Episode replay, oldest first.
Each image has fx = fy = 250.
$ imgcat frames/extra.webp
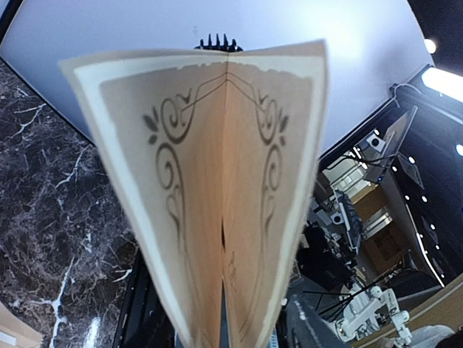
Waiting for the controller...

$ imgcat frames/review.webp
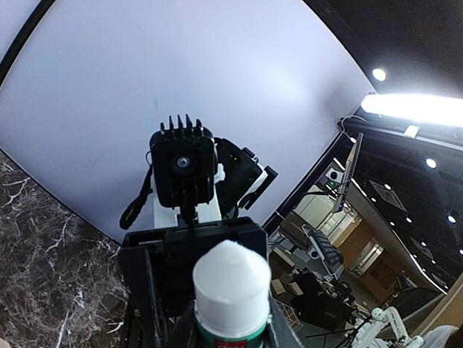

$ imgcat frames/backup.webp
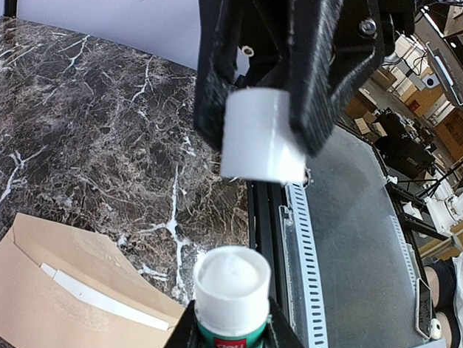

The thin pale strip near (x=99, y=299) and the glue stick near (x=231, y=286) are 0.22m apart.
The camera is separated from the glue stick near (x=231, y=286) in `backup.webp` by 0.06m.
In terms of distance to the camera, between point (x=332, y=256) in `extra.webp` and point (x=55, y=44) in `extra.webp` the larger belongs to point (x=332, y=256) in `extra.webp`.
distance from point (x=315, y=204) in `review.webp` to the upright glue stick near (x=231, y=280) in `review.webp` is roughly 5.03m
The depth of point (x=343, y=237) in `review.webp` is 5.26m.
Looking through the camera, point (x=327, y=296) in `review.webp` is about 3.00m away.
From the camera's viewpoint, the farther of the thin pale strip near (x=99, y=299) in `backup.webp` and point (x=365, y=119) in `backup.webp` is point (x=365, y=119) in `backup.webp`.
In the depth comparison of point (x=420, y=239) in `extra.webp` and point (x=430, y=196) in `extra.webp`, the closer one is point (x=430, y=196) in `extra.webp`.
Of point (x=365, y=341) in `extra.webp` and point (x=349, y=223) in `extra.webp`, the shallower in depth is point (x=349, y=223) in `extra.webp`.
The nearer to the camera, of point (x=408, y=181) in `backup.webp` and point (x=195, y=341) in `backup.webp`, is point (x=195, y=341) in `backup.webp`.
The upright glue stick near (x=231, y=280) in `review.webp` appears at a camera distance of 0.06m.
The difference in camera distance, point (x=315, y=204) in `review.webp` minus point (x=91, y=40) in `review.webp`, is 4.19m.
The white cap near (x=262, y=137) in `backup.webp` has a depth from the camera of 0.06m.
